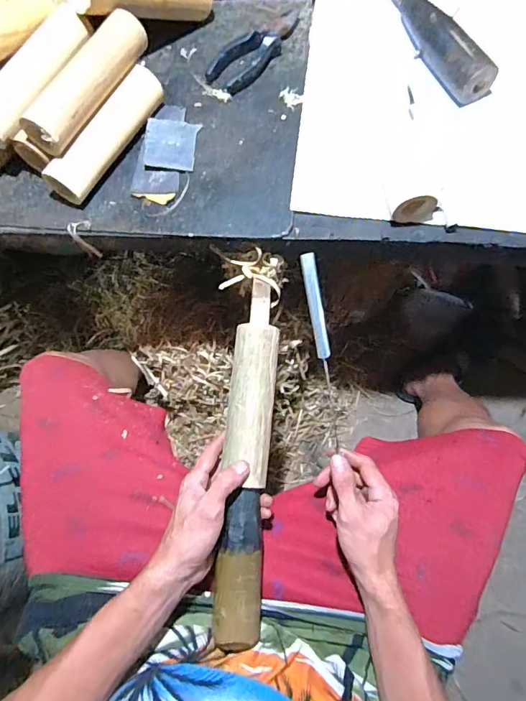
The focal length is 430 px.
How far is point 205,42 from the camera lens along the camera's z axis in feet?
1.95

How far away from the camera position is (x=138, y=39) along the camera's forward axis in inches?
19.89

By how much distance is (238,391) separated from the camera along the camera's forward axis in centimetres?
47.6

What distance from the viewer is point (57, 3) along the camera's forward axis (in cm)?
51.2

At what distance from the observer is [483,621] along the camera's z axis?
89.1 cm

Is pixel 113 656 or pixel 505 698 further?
pixel 505 698

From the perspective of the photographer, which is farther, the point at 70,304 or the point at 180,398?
the point at 70,304

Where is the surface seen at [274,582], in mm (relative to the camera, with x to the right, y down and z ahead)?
(13, 262, 489)

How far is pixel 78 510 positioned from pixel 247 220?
1.300 feet

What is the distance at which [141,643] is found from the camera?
1.306 ft

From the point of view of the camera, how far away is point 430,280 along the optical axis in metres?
1.05

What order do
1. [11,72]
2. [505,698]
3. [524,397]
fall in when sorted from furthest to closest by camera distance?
1. [524,397]
2. [505,698]
3. [11,72]

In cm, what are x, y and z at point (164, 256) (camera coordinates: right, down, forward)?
(-21.5, -20.7, 95.1)

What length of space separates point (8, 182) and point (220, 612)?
21.91 inches

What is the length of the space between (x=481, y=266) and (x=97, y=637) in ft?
3.45

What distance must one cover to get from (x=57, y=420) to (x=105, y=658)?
0.860 ft

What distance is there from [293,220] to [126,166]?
22.1cm

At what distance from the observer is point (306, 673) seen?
1.381ft

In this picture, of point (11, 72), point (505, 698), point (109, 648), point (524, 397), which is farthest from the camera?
point (524, 397)

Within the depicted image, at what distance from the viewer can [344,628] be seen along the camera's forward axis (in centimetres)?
46.0

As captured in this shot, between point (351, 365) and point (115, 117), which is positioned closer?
point (115, 117)

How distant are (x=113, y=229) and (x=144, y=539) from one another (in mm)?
365

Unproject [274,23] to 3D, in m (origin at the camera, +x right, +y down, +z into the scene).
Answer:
(0.015, -0.433, 0.573)
